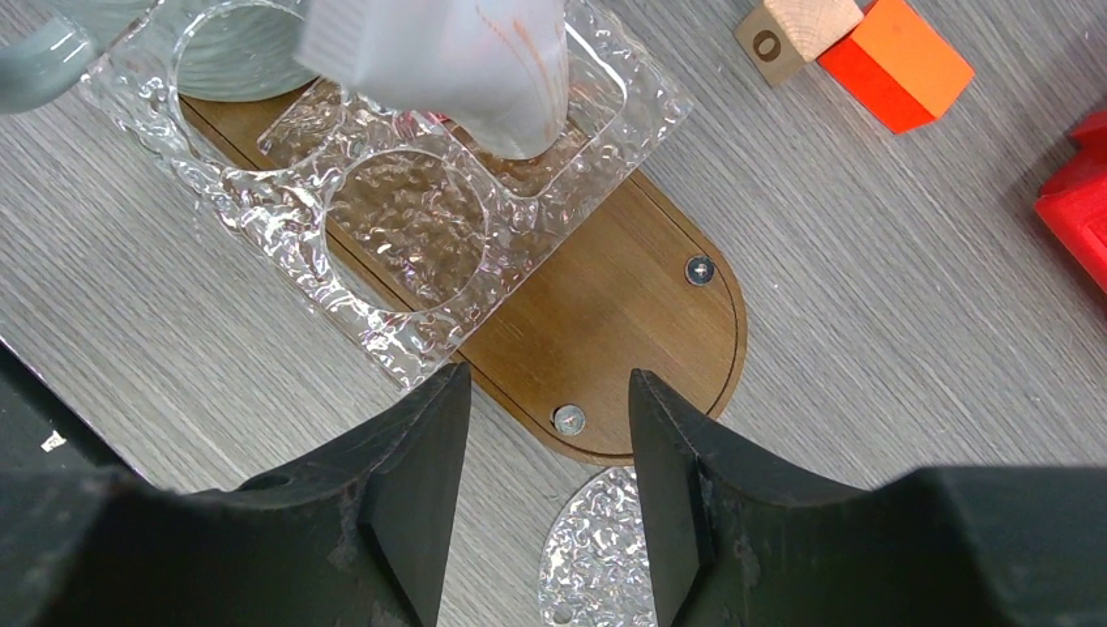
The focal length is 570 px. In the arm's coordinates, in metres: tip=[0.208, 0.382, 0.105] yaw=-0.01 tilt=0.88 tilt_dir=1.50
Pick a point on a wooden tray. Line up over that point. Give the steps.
Wooden tray: pixel (614, 314)
Spot straight below the gripper: (534, 359)
Gap right in the image ≈ 0.030 m
Gap up in the image ≈ 0.017 m
Image right, in the arm's axes = (cos(yaw), sin(yaw)) = (cos(-0.01), sin(-0.01)) = (1.000, -0.010)
Image up, in the arm's axes = (-sin(yaw), cos(yaw)) = (0.010, 1.000)
Move = gap right × image right + gap up × image up = 0.030 × (1.000, -0.010) + 0.017 × (0.010, 1.000) = (0.030, 0.017) m
Goal = tip + move = (0.208, 0.382) + (0.030, 0.017) = (0.238, 0.399) m
Distance to move = √(0.030² + 0.017²) = 0.034 m
Already lined up (within 0.02 m)? 0.034 ≥ 0.02, so no
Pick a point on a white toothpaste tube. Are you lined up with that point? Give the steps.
White toothpaste tube: pixel (457, 65)
Spot straight below the gripper: (534, 359)
Gap right in the image ≈ -0.015 m
Gap up in the image ≈ 0.046 m
Image right, in the arm's axes = (cos(yaw), sin(yaw)) = (cos(-0.01), sin(-0.01)) = (1.000, -0.010)
Image up, in the arm's axes = (-sin(yaw), cos(yaw)) = (0.010, 1.000)
Move = gap right × image right + gap up × image up = -0.015 × (1.000, -0.010) + 0.046 × (0.010, 1.000) = (-0.015, 0.046) m
Goal = tip + move = (0.208, 0.382) + (-0.015, 0.046) = (0.193, 0.428) m
Distance to move = √((-0.015)² + 0.046²) = 0.048 m
Lined up (within 0.02 m)? 0.048 ≥ 0.02, so no
